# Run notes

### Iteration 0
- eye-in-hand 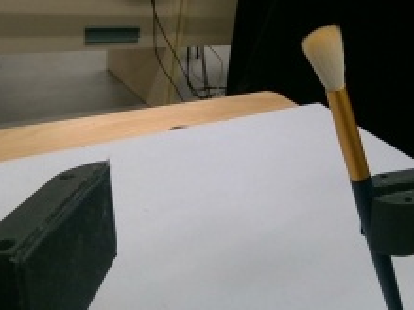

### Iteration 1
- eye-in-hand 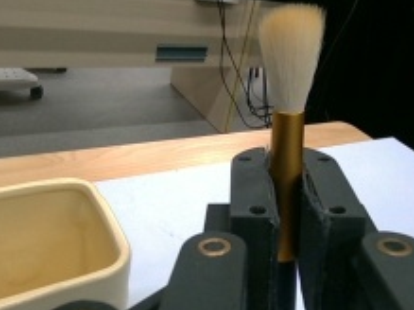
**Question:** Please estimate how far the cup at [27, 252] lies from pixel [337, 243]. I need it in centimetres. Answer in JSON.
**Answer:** {"answer_cm": 22.8}

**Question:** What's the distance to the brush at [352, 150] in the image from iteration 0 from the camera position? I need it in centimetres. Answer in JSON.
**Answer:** {"answer_cm": 13.7}

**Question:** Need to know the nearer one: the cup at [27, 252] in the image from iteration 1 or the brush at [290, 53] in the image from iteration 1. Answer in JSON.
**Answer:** {"answer": "brush"}

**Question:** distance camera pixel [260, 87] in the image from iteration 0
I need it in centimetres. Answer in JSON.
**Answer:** {"answer_cm": 162.2}

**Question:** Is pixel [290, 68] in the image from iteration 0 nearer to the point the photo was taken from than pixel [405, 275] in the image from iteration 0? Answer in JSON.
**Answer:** {"answer": false}

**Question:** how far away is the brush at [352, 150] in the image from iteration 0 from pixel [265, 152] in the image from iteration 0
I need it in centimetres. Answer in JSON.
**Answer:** {"answer_cm": 36.6}

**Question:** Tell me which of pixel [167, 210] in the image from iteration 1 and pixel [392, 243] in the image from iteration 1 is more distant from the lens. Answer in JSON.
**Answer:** {"answer": "pixel [167, 210] in the image from iteration 1"}

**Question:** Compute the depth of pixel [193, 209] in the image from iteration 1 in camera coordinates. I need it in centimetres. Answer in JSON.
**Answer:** {"answer_cm": 41.5}

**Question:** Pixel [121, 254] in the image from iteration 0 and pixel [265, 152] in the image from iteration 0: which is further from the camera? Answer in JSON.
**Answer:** {"answer": "pixel [265, 152] in the image from iteration 0"}

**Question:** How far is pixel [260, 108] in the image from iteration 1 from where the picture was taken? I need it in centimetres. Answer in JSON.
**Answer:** {"answer_cm": 199.5}

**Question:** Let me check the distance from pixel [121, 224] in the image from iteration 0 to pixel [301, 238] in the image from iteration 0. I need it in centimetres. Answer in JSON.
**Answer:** {"answer_cm": 16.2}

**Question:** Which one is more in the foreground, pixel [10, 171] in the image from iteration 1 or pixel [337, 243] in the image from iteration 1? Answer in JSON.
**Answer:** {"answer": "pixel [337, 243] in the image from iteration 1"}

